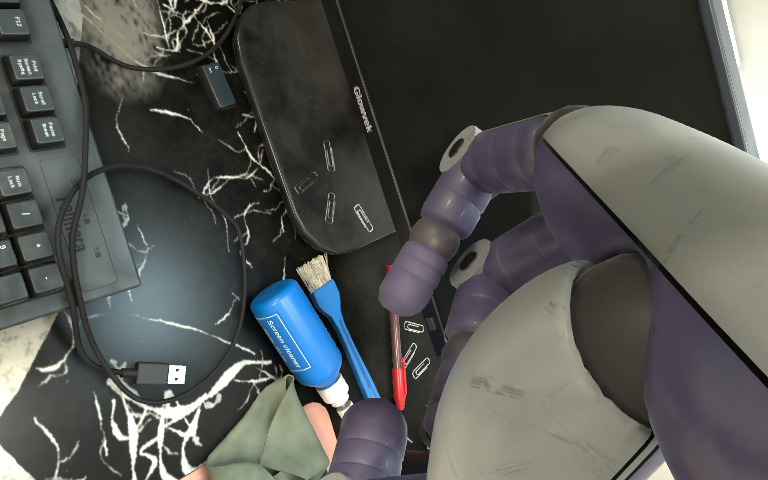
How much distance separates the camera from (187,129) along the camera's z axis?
44.7 centimetres

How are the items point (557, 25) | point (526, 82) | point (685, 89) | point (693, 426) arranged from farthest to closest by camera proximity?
point (526, 82) → point (557, 25) → point (685, 89) → point (693, 426)

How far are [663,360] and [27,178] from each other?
0.36 metres

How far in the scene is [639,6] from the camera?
1.124ft

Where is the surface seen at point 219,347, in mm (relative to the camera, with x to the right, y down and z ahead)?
(-123, 80, 440)

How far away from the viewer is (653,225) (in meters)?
0.08

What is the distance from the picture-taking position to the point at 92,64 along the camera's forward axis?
1.323ft

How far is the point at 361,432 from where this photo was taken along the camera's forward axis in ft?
0.47

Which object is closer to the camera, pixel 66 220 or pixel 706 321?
pixel 706 321

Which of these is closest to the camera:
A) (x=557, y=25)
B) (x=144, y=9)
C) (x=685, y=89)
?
(x=685, y=89)

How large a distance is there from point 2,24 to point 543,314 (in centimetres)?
37.8

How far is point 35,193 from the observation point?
34.8cm

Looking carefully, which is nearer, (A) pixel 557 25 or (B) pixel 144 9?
(A) pixel 557 25

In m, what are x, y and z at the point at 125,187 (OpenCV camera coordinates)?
(-0.178, -0.036, 0.407)

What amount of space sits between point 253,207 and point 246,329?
3.85 inches

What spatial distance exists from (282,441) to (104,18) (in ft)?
1.10

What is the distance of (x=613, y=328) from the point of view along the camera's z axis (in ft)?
0.25

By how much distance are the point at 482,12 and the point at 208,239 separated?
0.844ft

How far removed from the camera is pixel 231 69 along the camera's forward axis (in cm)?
48.2

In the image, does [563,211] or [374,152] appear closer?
[563,211]

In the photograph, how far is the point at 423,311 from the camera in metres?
0.53

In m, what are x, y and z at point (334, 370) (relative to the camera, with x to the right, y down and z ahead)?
(-0.039, 0.103, 0.465)

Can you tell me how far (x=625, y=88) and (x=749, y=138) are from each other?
0.242 feet
